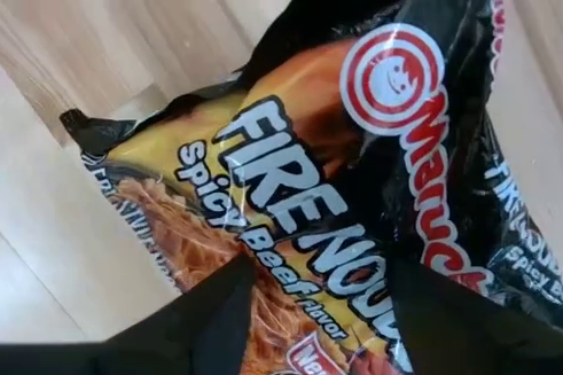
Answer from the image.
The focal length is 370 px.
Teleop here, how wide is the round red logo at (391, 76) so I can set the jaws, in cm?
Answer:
Something like 2.0 cm.
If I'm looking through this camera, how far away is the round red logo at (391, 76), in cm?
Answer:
Somewhere near 7.9 cm.
